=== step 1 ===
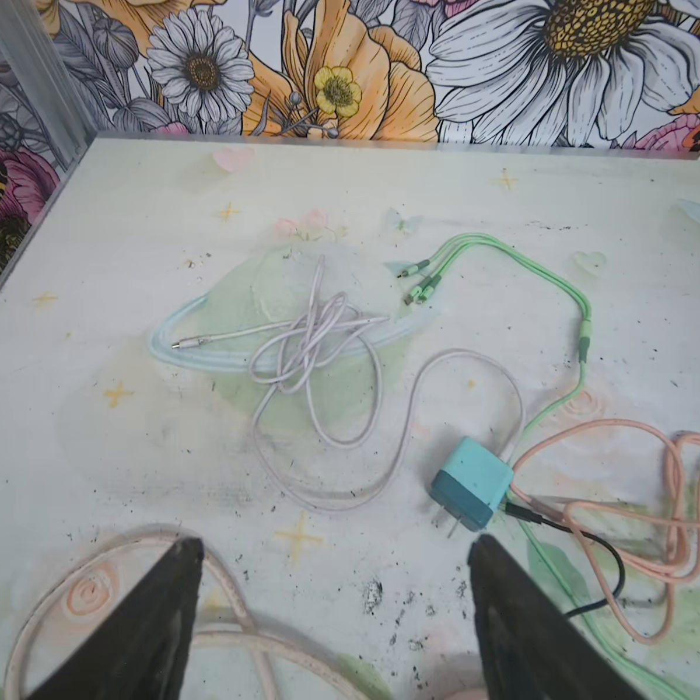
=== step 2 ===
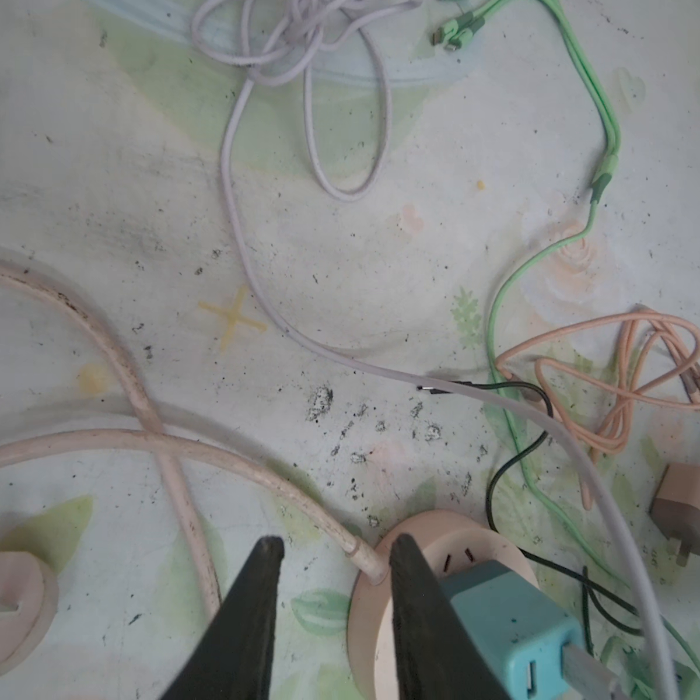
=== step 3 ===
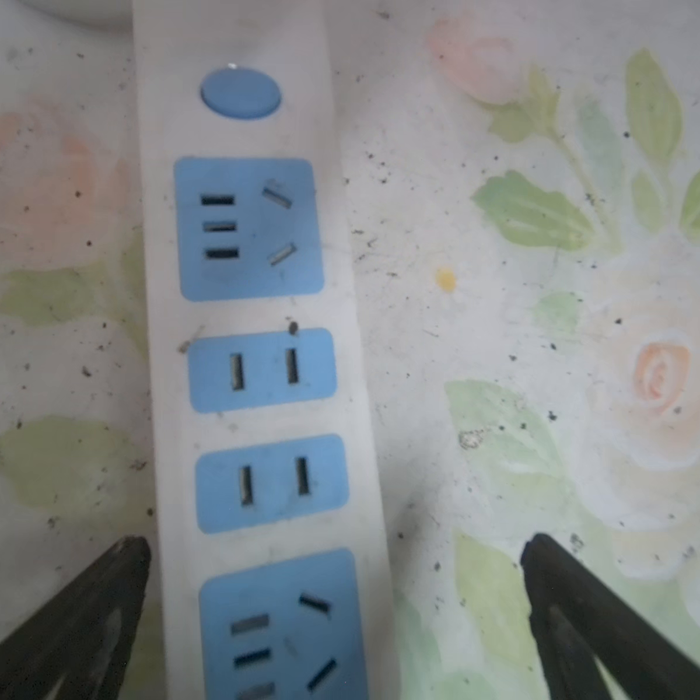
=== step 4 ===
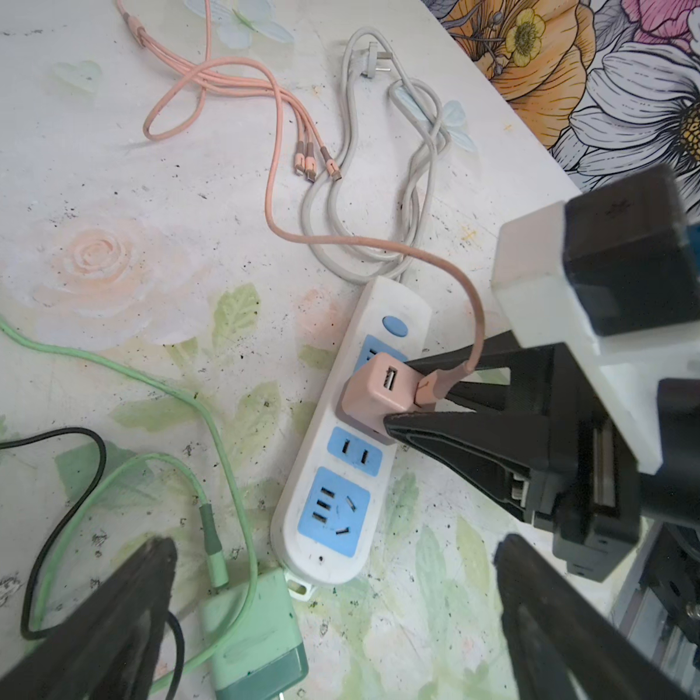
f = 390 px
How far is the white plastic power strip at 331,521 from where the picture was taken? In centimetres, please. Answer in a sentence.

The camera's distance to the white plastic power strip at 331,521 comes out to 21.1 cm.

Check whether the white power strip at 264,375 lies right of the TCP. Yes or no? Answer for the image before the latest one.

no

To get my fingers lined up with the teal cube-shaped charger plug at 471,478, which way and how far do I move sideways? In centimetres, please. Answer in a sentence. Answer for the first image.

Compared with the fingertips, the teal cube-shaped charger plug at 471,478 sits off to the side by 9.4 cm to the right.

